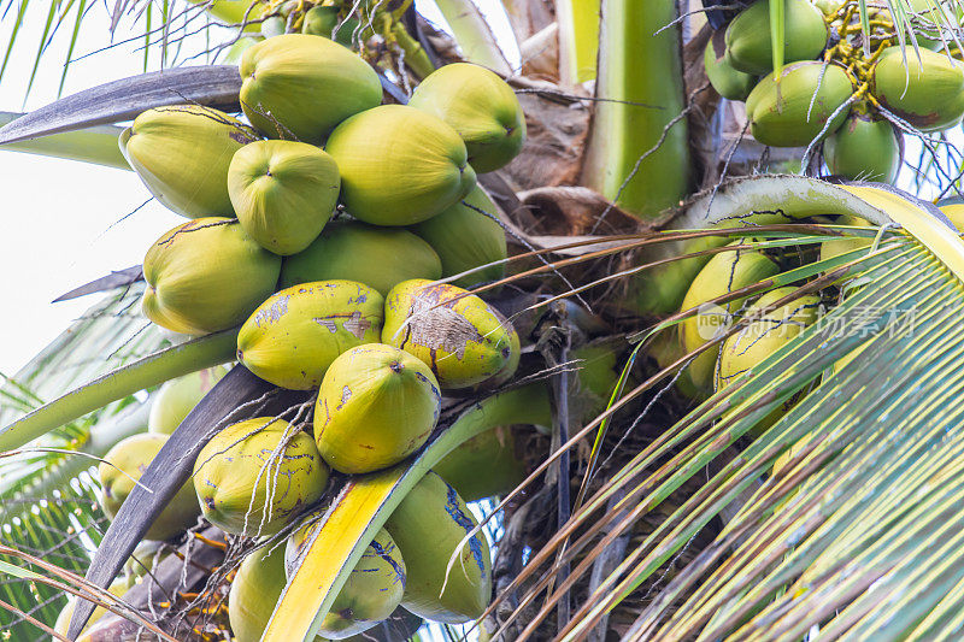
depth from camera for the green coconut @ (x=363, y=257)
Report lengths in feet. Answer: 6.6 feet.
